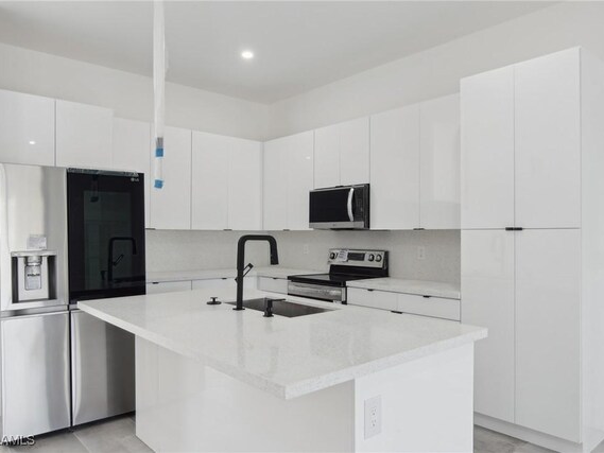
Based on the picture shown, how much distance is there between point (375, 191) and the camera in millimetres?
3966

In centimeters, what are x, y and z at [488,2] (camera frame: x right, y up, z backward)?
(130, 155, -313)

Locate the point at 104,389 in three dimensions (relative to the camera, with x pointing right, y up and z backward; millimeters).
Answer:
(-1345, -1113, -3071)

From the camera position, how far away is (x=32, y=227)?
2853mm

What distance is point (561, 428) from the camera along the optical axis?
263 cm

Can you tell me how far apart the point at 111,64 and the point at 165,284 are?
2174 mm

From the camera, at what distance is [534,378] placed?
108 inches

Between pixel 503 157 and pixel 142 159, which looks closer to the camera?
pixel 503 157

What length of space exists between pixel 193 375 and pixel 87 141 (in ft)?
8.17

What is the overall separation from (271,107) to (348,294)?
2895 millimetres

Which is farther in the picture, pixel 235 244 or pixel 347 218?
pixel 235 244

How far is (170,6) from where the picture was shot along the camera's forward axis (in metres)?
3.18

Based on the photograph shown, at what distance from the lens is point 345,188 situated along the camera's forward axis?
4122mm

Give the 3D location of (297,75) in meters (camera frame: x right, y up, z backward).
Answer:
(-0.04, 1.55, -4.63)

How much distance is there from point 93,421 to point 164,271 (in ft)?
6.17

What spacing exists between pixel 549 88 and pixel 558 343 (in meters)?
1.51

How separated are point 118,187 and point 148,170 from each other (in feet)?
3.72

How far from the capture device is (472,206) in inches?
120

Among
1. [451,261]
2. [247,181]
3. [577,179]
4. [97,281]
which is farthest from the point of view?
[247,181]

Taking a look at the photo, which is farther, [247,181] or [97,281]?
[247,181]

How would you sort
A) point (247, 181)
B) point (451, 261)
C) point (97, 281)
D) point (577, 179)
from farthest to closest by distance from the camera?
point (247, 181) > point (451, 261) > point (97, 281) > point (577, 179)

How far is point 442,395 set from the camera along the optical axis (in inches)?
67.8

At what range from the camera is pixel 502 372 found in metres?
2.90
